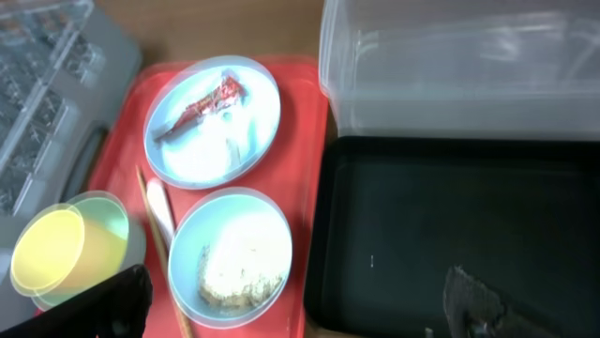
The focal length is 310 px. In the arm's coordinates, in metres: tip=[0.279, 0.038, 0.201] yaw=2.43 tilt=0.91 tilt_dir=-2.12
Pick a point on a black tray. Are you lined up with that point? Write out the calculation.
Black tray: at (432, 205)
Spot straight below the gripper: (341, 306)
Gap right in the image ≈ 0.094 m
Gap up in the image ≈ 0.092 m
Image right, in the arm's axes = (cos(yaw), sin(yaw)) = (cos(2.43), sin(2.43)) = (-0.757, 0.653)
Image up, in the arm's axes = (-sin(yaw), cos(yaw)) = (-0.653, -0.757)
Move = gap right × image right + gap up × image up = 0.094 × (-0.757, 0.653) + 0.092 × (-0.653, -0.757) = (-0.131, -0.008) m
Goal = tip + move = (0.279, 0.038) + (-0.131, -0.008) = (0.148, 0.030) m
Distance to move = √((-0.131)² + (-0.008)²) = 0.131 m
Lined up (within 0.02 m)? 0.131 ≥ 0.02, so no
